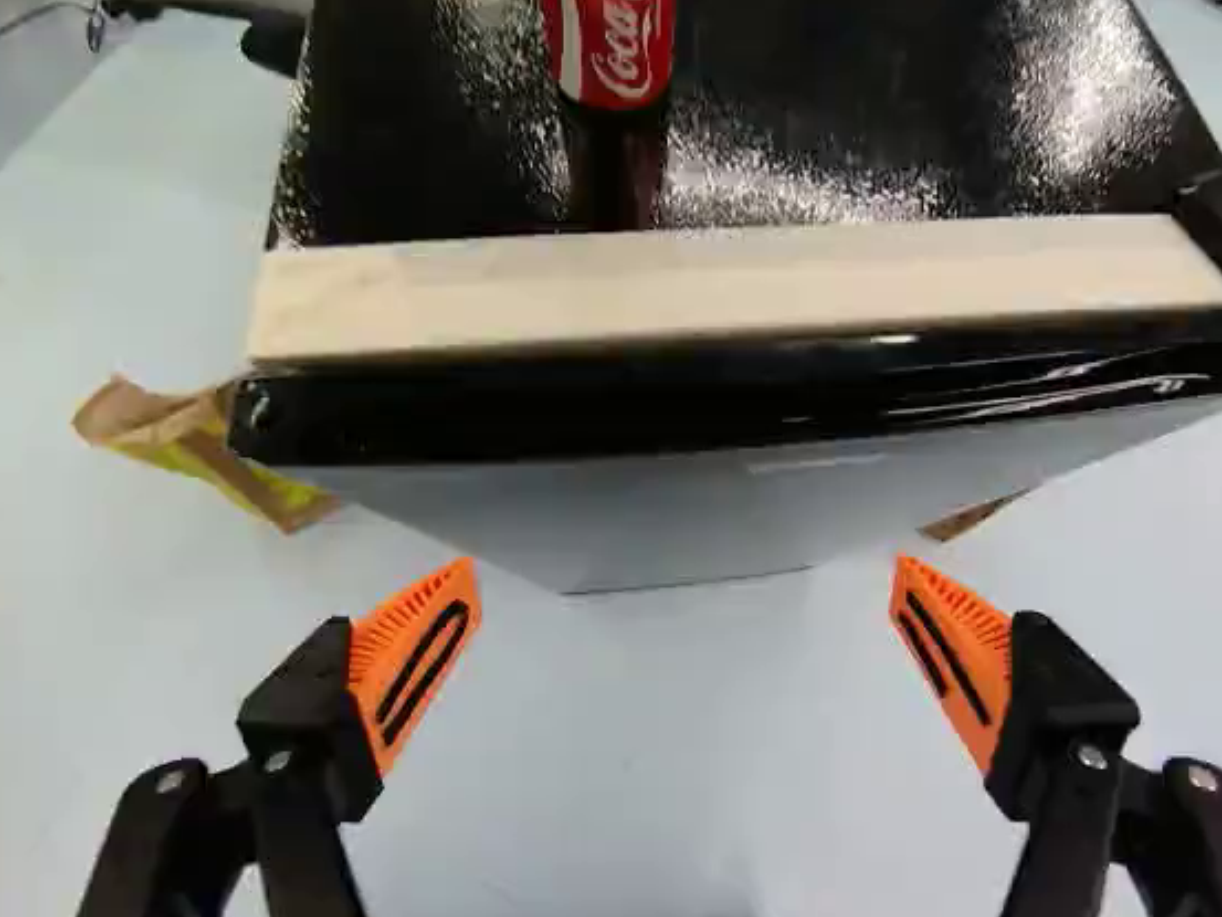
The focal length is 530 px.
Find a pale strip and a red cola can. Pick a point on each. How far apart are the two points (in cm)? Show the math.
Pale strip: pixel (748, 286), depth ≈ 22.6 cm
Red cola can: pixel (608, 3), depth ≈ 21.7 cm
Difference in the image plane ≈ 13.0 cm
Depth difference = 22.6 - 21.7 = 0.9 cm
Straight-line distance = sqrt(difference in the image plane^2 + depth difference^2) = sqrt(13.0^2 + 0.9^2) = 13.0 cm
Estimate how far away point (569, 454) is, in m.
0.227
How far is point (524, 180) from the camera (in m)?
0.253
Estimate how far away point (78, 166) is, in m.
1.166
